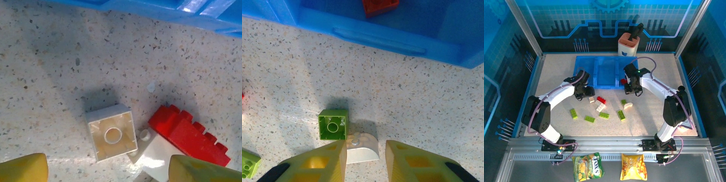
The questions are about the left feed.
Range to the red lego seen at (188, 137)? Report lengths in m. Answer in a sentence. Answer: It's about 0.148 m away.
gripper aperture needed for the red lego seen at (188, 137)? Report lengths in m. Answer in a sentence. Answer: That'd be about 0.025 m.
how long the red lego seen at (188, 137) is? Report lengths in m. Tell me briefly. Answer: Best guess, 0.071 m.
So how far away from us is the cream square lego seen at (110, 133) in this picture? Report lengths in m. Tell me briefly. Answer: Roughly 0.142 m from the viewpoint.
